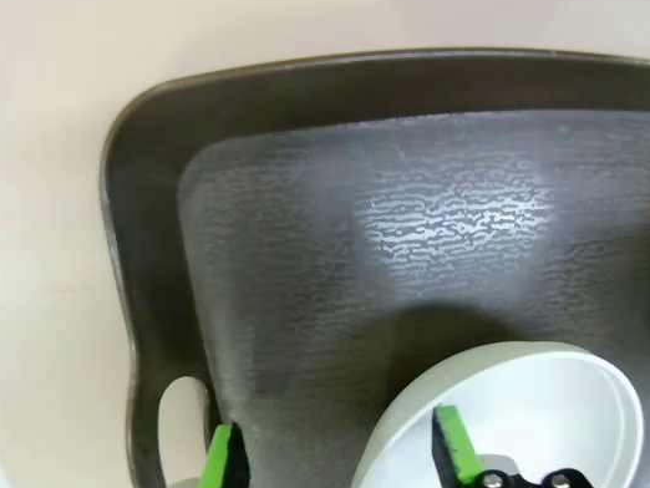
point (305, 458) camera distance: 17.3 centimeters
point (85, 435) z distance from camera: 15.7 centimeters
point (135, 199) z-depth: 14.4 centimeters
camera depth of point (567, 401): 15.7 centimeters
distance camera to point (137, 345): 15.2 centimeters
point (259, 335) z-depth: 15.9 centimeters
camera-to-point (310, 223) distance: 15.5 centimeters
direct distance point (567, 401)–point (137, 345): 16.9 centimeters
